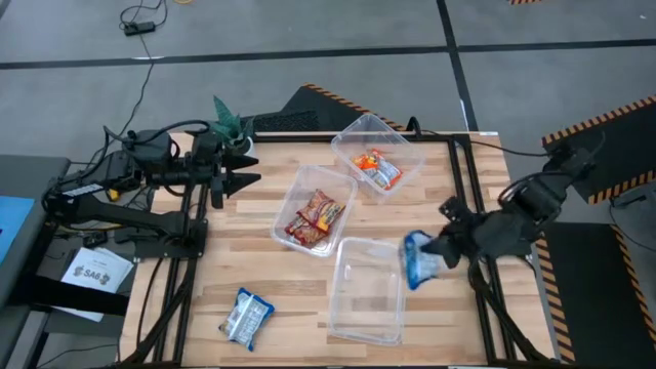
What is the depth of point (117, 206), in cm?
81.2
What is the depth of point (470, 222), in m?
0.633
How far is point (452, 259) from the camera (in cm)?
59.7
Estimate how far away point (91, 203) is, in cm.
76.6
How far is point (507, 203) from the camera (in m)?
0.583
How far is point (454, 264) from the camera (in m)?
0.597
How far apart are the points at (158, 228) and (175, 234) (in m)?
0.047
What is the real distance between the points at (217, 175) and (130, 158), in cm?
17.0
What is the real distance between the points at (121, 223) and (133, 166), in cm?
32.2
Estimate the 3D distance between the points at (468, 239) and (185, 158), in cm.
57.7
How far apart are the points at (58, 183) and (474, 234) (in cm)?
83.5
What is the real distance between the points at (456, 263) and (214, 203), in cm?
45.9
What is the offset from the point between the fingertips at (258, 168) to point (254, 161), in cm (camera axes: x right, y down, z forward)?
-1.2, -1.6, 1.5
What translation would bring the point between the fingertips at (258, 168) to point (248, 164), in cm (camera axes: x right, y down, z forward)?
-2.6, -1.0, 1.7
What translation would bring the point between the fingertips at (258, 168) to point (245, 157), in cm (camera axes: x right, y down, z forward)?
-3.0, -2.5, 0.7
